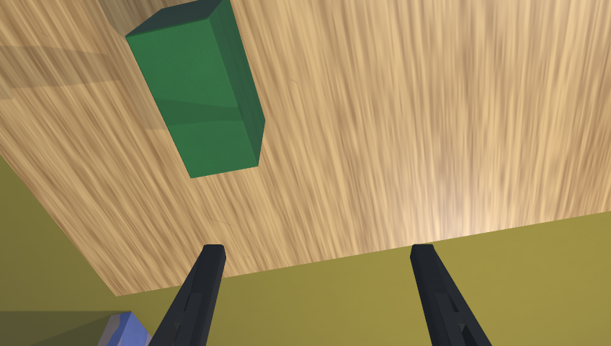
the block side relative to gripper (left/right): left
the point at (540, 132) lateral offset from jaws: 6.3 inches to the right
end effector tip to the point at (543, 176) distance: 9.7 inches
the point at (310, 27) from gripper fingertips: 6.0 inches
